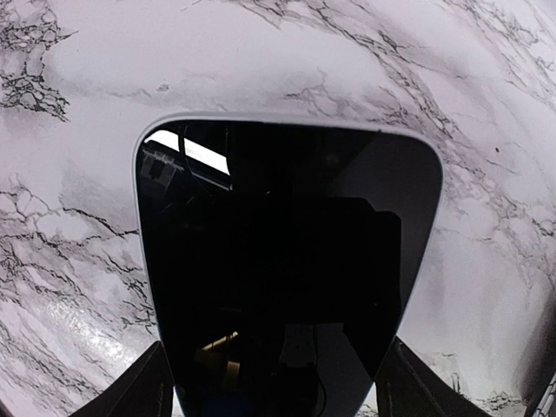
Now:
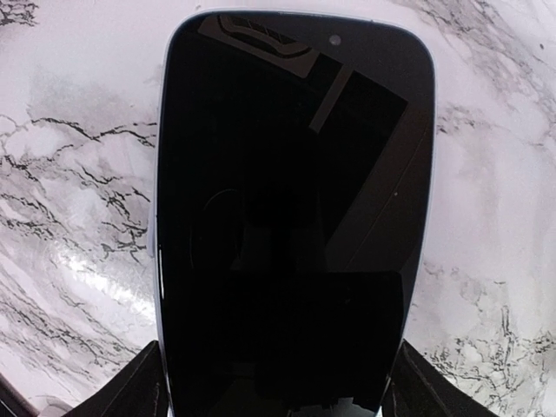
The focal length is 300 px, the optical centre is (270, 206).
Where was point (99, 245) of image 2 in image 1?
[119, 318]
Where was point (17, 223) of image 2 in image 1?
[45, 290]
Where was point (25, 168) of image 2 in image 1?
[56, 247]
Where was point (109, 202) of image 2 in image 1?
[129, 287]
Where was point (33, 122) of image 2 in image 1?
[64, 209]
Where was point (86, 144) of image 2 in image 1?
[112, 238]
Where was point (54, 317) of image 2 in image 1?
[72, 369]
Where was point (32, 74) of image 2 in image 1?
[64, 167]
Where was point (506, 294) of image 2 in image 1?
[455, 364]
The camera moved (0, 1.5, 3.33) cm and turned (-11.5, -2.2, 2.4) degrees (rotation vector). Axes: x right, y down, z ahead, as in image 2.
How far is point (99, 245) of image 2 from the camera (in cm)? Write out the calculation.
Same point in image 1: (119, 318)
Lens distortion: too large to triangulate
Depth by eye ≈ 9.9 cm
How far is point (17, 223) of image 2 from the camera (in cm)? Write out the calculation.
Same point in image 1: (45, 290)
Lens distortion: too large to triangulate
Depth by eye ≈ 9.7 cm
